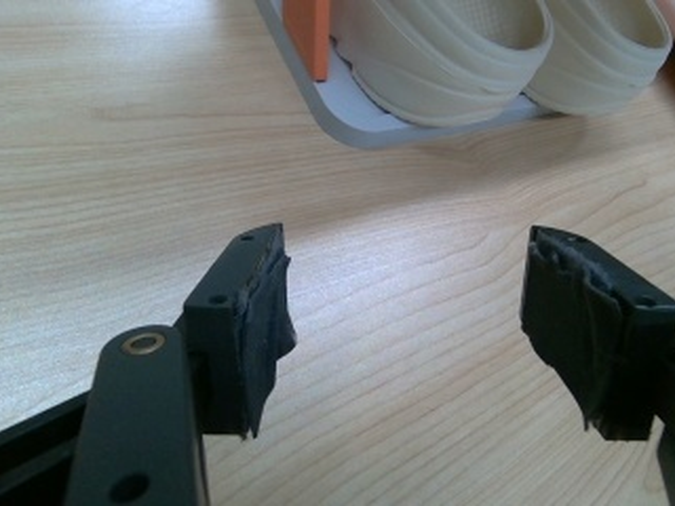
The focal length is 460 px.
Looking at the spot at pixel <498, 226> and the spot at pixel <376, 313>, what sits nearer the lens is the spot at pixel <376, 313>.
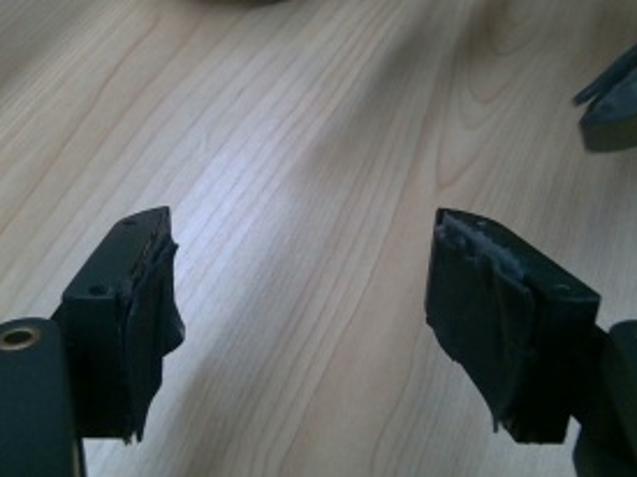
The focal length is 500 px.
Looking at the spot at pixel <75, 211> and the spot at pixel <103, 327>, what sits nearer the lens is the spot at pixel <103, 327>.
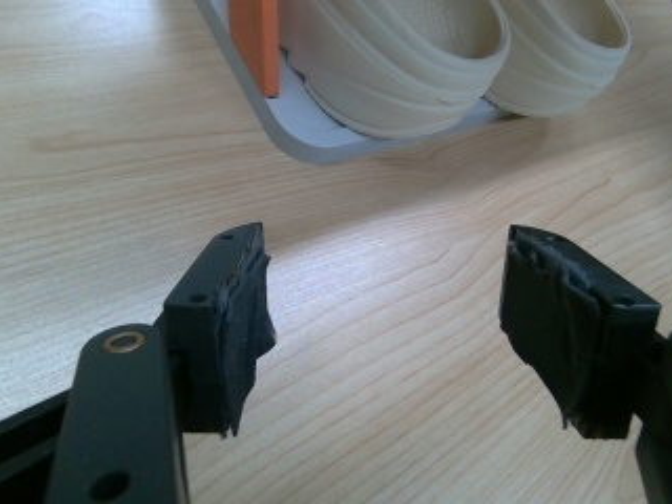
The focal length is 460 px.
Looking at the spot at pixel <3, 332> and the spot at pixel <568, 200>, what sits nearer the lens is the spot at pixel <3, 332>.
